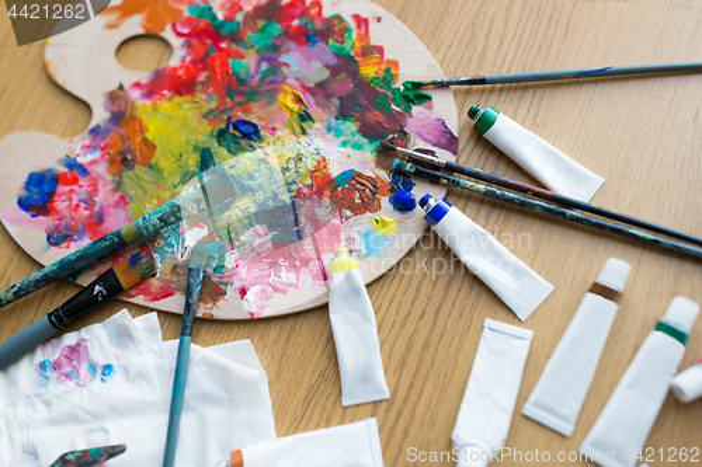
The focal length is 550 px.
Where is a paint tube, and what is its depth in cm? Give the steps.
Position in the image: (577, 354)
Endpoints: (546, 425), (621, 260)
Apparent size = √((621 − 546)² + (425 − 260)²) = 181 px
True size ≈ 10.0 cm
Distance = focal length × true size ÷ apparent size = 550 × 10.0 ÷ 181 = 30.4 cm
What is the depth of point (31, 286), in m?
0.332
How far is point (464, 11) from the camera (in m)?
0.395
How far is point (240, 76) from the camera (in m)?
0.375
